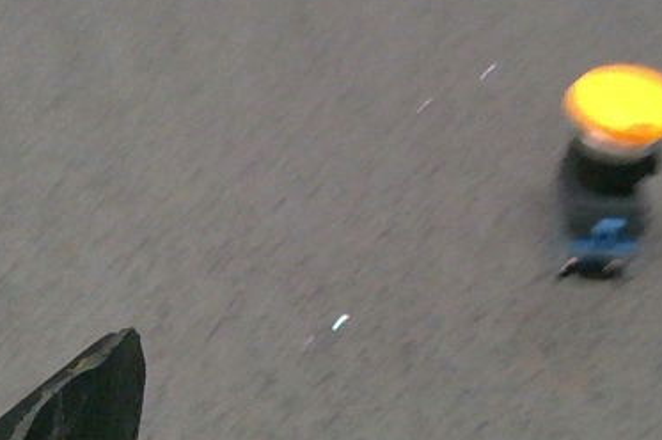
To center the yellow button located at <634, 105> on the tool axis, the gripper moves 8.7cm to the right and 2.6cm down.
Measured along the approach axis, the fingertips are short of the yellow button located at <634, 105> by 15.1cm.
